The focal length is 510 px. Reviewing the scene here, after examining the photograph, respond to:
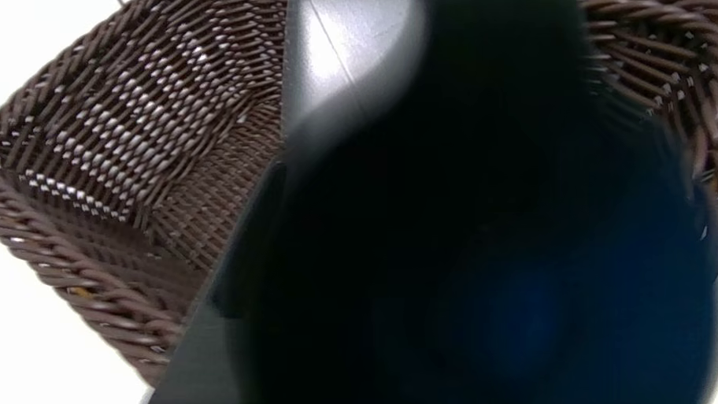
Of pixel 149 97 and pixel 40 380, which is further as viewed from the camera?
pixel 149 97

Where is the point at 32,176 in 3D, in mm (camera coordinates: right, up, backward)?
(-169, 13, -258)

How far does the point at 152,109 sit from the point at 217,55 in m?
0.06

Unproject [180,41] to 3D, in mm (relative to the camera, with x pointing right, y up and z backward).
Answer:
(-112, 101, -314)

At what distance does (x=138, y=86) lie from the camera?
0.30 meters

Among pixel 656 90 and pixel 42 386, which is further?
pixel 42 386

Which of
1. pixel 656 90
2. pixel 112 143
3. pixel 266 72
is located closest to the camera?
pixel 656 90

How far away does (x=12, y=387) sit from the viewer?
271 millimetres

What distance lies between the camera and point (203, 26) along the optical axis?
32.0 cm

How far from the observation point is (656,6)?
173 mm

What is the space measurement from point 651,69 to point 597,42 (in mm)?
35

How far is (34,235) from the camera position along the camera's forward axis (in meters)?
0.20

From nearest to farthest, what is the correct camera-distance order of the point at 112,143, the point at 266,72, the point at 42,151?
the point at 42,151 < the point at 112,143 < the point at 266,72

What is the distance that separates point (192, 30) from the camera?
1.037 ft

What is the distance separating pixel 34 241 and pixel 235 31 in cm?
19.0

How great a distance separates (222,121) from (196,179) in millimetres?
45

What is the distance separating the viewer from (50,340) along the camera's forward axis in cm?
28.7

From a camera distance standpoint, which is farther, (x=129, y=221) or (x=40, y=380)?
(x=129, y=221)

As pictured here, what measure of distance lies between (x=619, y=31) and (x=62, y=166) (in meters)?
0.27

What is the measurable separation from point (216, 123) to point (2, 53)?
0.24m

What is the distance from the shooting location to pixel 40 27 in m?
0.45

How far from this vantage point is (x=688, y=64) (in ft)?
0.57

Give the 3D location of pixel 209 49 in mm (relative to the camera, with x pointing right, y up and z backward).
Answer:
(-98, 100, -327)
